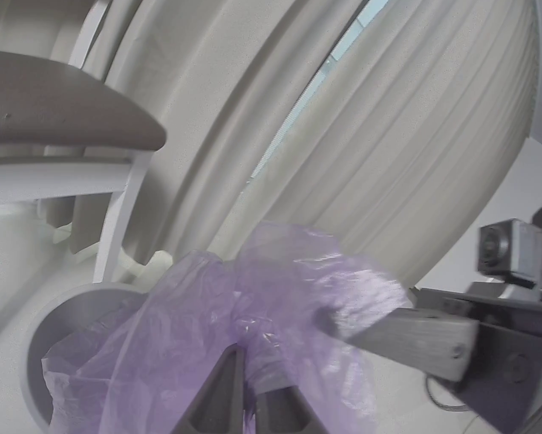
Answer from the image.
Prompt: Pick the farther one: pixel (355, 84) or pixel (382, 197).
Response: Pixel (382, 197) is farther.

Prompt: In terms of depth, which comes first from the camera: pixel (124, 207) or pixel (308, 78)?
Response: Should be pixel (124, 207).

Prompt: Pixel (342, 44) further away than pixel (74, 280)?
Response: Yep.

Prompt: Let me know the depth of pixel (304, 77).
Response: Somewhere near 420 mm.

